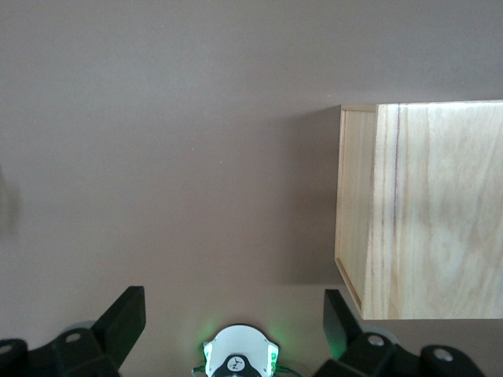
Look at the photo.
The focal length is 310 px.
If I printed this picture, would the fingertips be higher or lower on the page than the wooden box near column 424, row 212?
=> Lower
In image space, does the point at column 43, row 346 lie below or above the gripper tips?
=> Below
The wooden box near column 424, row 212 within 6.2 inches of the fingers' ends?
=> No
